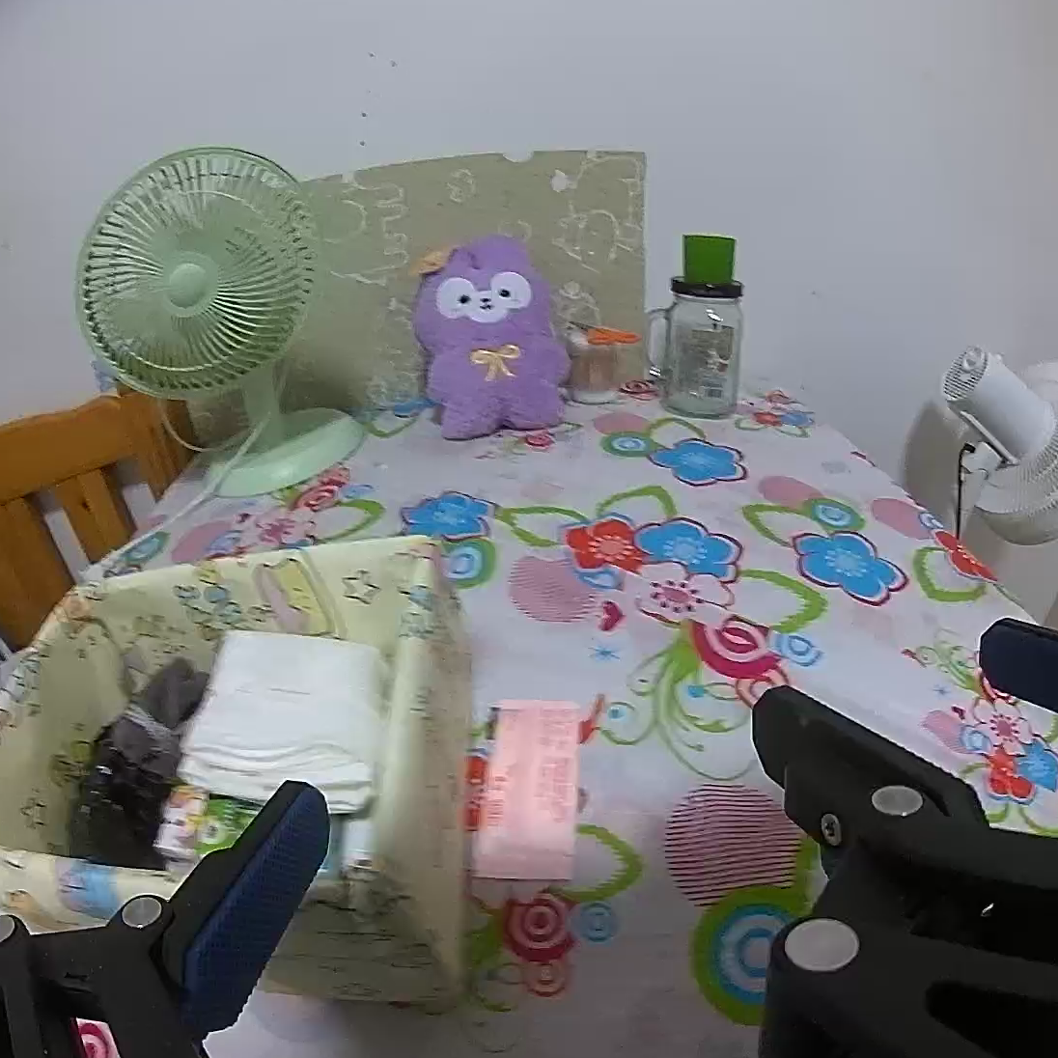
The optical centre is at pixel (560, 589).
Q: Report the vector from the camera to the pink packet as three numbers in cm, with axes x right, y down, z forward.
A: (-1.9, 9.2, 23.5)
Q: What is the 3D position of the purple plush toy relative to the camera, given as x, y, z in cm with axes x right, y down, z forward?
A: (-8.6, -30.0, 51.3)
